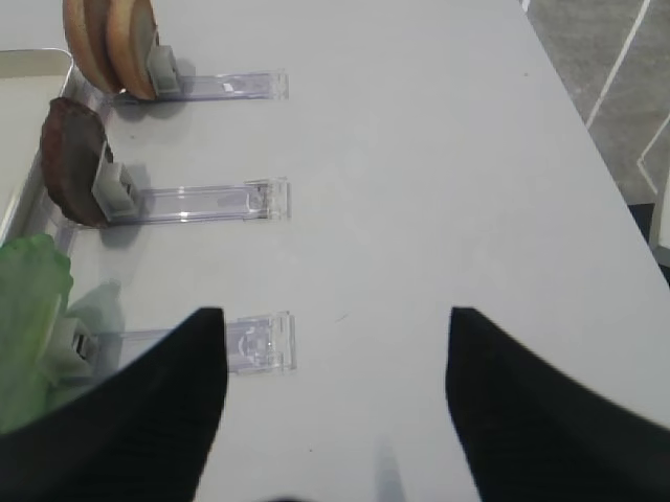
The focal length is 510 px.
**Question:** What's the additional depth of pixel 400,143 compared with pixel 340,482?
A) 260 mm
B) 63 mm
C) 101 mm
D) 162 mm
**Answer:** D)

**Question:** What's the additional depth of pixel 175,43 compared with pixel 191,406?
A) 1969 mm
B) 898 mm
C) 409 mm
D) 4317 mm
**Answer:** C)

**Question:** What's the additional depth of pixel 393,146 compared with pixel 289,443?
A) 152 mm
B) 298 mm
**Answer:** A)

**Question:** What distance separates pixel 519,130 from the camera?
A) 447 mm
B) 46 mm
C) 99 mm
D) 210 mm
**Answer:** A)

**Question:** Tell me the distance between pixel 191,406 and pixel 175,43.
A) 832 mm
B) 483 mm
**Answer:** B)

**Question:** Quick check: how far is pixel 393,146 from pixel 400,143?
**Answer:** 7 mm

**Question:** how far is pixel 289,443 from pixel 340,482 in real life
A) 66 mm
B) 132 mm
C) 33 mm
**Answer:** C)

